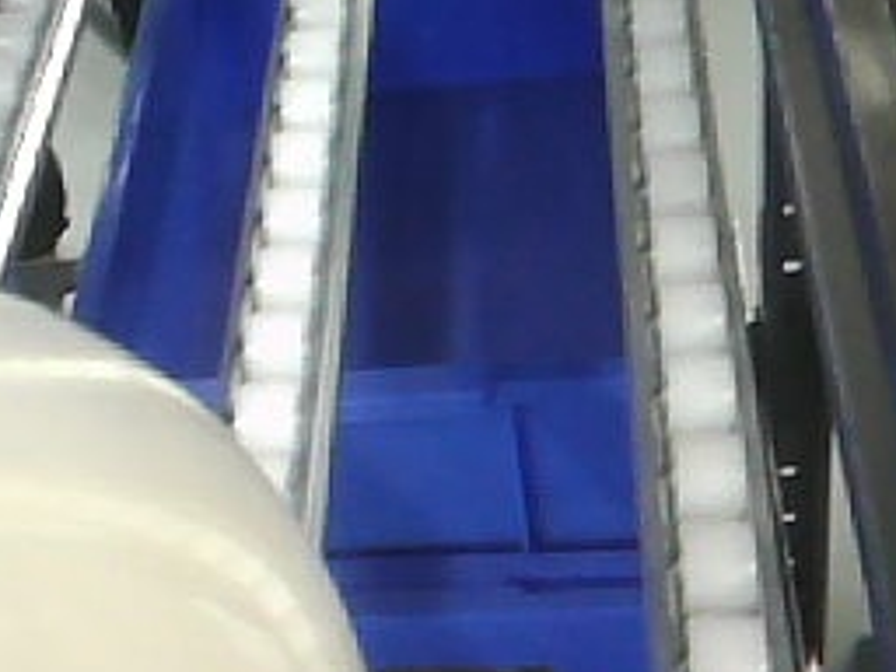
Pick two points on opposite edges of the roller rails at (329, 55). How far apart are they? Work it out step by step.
Physical span ~ 4.0 cm
Edge pixels: (276, 51), (367, 59)
Apparent span = sqrt((367 - 276)**2 + (59 - 51)**2) = 91 px
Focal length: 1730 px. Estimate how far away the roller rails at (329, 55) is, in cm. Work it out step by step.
Distance = focal length * physical span / apparent span = 1730 * 4.0 / 91 = 76.0 cm
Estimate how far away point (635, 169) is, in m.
0.66
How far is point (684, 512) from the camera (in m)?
0.55
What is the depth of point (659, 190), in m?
0.66
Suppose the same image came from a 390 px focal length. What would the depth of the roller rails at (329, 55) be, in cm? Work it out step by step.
Distance = focal length * physical span / apparent span = 390 * 4.0 / 91 = 17.1 cm
